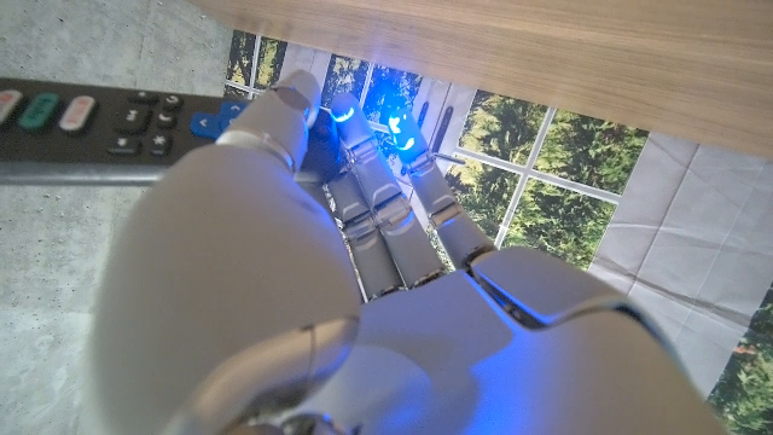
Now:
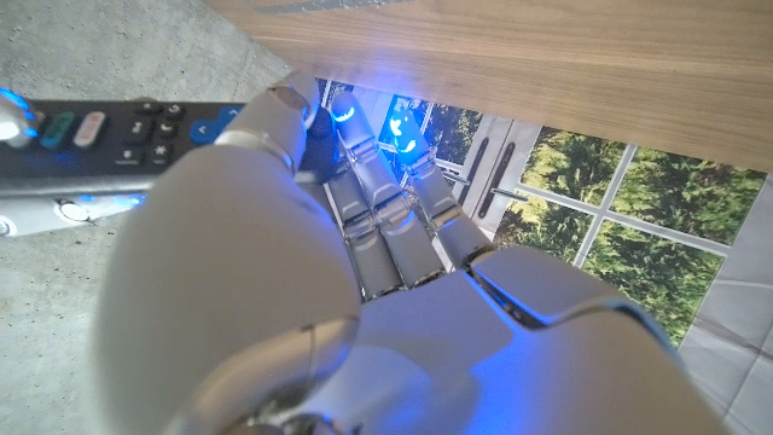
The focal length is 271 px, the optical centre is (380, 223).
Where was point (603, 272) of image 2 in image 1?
[527, 225]
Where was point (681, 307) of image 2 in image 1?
[585, 249]
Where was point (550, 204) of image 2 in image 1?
[484, 166]
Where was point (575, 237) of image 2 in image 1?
[505, 195]
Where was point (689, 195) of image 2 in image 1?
[593, 152]
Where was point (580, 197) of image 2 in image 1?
[509, 158]
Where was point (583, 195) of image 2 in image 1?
[512, 156]
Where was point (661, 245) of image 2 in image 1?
[572, 198]
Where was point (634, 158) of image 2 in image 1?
[553, 120]
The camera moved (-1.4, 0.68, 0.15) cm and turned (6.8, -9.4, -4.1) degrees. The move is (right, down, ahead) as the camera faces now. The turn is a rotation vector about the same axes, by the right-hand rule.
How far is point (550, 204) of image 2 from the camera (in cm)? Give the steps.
Match in image 1: (484, 166)
Lens distortion: small
Without the rotation = (484, 166) rotated by (-6.8, 9.4, 4.1) degrees = (540, 205)
Disparity in x = 540 − 550 = -10 px
Pixels from centre = 540 − 380 = 160 px
Depth = (focal length × move right − pixels from centre × move ahead) ÷ disparity = (271 × (-1.4) − 160 × 0.15) ÷ (-10) = (-379.4 − 24) ÷ (-10) = -403.4 ÷ (-10) = 40.3 cm
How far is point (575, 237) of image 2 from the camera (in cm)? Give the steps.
Match in image 1: (505, 195)
Lens distortion: small
Without the rotation = (505, 195) rotated by (-6.8, 9.4, 4.1) degrees = (564, 238)
Disparity in x = 564 − 575 = -11 px
Pixels from centre = 564 − 380 = 184 px
Depth = (focal length × move right − pixels from centre × move ahead) ÷ disparity = (271 × (-1.4) − 184 × 0.15) ÷ (-11) = (-379.4 − 27.6) ÷ (-11) = -407 ÷ (-11) = 37.0 cm
